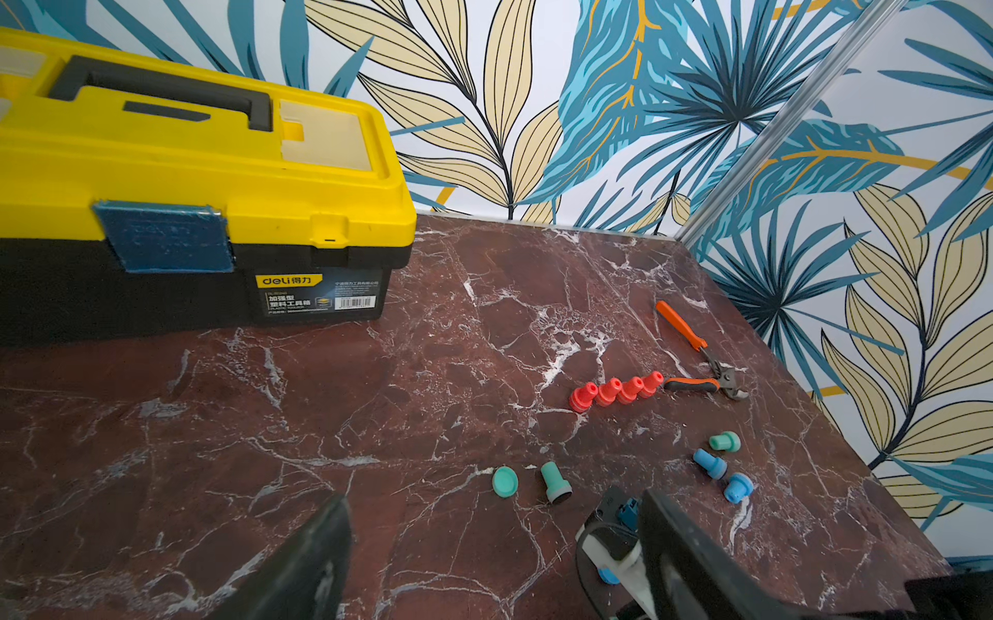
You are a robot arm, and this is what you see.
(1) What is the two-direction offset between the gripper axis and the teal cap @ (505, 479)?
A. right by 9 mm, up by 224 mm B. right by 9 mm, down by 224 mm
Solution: B.
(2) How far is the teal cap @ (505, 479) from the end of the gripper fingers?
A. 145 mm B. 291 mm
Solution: B.
